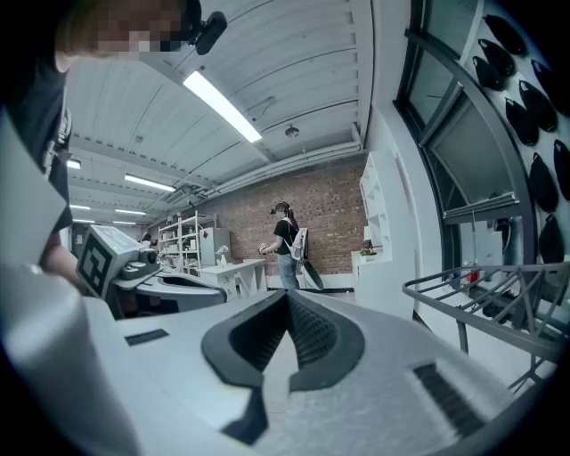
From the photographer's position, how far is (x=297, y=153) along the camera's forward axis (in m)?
2.77

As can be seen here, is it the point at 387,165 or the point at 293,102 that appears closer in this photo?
the point at 387,165

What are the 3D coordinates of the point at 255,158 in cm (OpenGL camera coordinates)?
(-68.7, 143.7, -279.7)

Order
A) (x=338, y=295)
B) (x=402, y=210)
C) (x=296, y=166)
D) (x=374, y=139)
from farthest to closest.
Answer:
(x=296, y=166) → (x=338, y=295) → (x=374, y=139) → (x=402, y=210)

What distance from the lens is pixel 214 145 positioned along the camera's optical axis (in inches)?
83.91

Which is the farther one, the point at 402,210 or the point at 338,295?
the point at 338,295

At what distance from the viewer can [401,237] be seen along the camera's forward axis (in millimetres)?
1076

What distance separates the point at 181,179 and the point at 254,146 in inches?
79.77

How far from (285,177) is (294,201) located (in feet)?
1.95

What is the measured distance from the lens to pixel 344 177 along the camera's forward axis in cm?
238.0

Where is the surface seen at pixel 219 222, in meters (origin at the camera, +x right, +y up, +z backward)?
(-1.858, 0.029, -3.538)

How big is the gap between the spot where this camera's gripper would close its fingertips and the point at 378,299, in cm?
155.7

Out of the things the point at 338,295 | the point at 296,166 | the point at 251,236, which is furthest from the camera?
the point at 251,236

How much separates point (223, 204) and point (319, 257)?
9.286ft

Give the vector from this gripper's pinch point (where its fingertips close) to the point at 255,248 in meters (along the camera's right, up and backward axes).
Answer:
(-0.703, -0.540, -2.917)

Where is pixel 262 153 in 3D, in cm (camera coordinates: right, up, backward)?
(-44.5, 131.2, -234.7)

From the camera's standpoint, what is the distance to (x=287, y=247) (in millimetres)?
1775

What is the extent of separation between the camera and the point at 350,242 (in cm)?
226.4

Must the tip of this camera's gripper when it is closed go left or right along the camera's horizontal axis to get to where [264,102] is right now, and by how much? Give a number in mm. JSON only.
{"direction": "left", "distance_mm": 279}

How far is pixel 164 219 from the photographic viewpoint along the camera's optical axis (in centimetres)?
445.9

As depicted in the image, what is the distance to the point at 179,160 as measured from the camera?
226.5 centimetres

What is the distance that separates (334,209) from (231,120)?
2.15 m

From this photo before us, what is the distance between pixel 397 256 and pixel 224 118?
7.869 ft

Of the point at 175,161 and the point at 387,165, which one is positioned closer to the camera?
the point at 387,165

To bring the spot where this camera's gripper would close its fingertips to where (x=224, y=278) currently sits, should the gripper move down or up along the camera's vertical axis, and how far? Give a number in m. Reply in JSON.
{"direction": "down", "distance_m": 0.748}

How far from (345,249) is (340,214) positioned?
656mm

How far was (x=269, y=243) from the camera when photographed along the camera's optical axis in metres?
2.89
